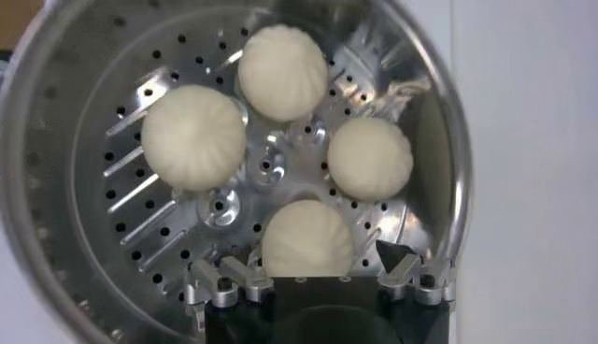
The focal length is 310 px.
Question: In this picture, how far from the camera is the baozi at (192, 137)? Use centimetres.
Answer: 20.4 cm.

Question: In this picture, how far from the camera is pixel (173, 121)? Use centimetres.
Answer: 20.3 cm.

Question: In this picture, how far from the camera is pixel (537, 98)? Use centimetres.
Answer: 55.4 cm.

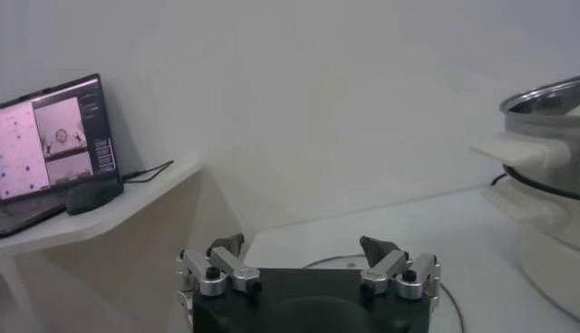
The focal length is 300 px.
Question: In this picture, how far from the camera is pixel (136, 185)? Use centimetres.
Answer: 58.5 cm.

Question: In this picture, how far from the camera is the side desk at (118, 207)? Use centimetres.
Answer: 45.2 cm.

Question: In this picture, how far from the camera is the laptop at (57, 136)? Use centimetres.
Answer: 70.6 cm.

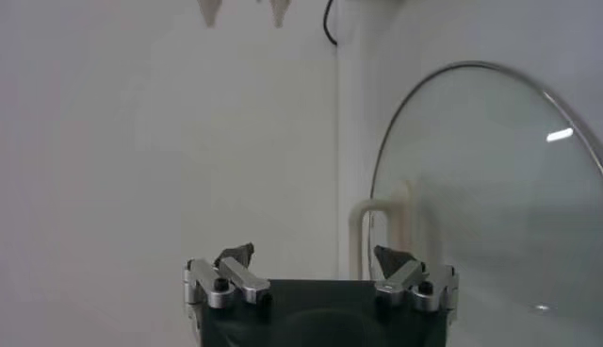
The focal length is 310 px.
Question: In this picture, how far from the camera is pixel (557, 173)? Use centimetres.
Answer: 14.9 cm.

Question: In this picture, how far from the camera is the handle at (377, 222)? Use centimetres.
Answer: 35.1 cm.

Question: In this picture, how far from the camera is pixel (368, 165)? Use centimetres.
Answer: 39.7 cm.

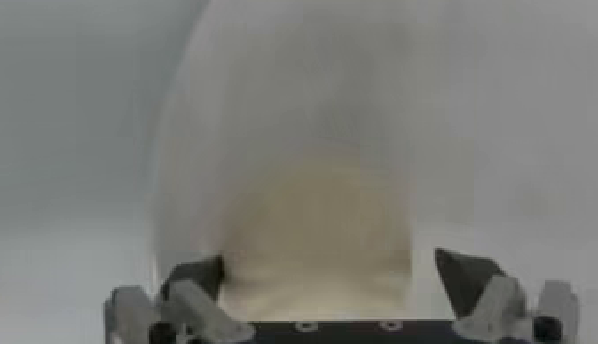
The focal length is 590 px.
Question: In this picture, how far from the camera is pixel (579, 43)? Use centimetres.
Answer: 25.9 cm.

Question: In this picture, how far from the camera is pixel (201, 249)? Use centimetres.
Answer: 25.0 cm.

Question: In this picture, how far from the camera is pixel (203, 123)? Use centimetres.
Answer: 22.5 cm.

